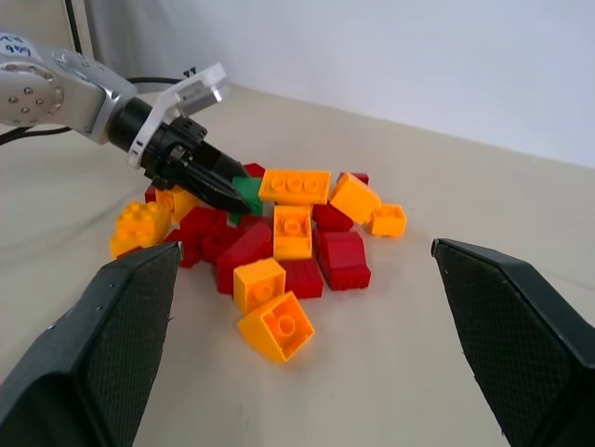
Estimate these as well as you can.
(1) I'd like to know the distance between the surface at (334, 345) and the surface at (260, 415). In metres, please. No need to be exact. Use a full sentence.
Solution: Measured point to point, the surface at (334, 345) and the surface at (260, 415) are 0.07 m apart.
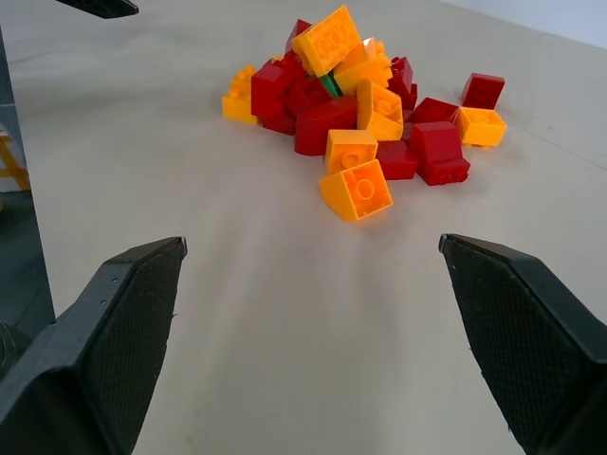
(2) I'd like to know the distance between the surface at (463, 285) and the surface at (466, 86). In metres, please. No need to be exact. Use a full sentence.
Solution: Measured point to point, the surface at (463, 285) and the surface at (466, 86) are 0.33 m apart.
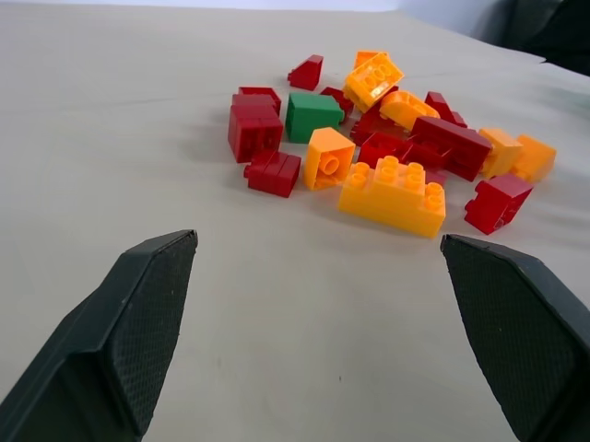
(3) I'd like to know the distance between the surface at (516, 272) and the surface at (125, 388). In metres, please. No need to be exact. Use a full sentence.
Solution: Measured point to point, the surface at (516, 272) and the surface at (125, 388) are 0.08 m apart.
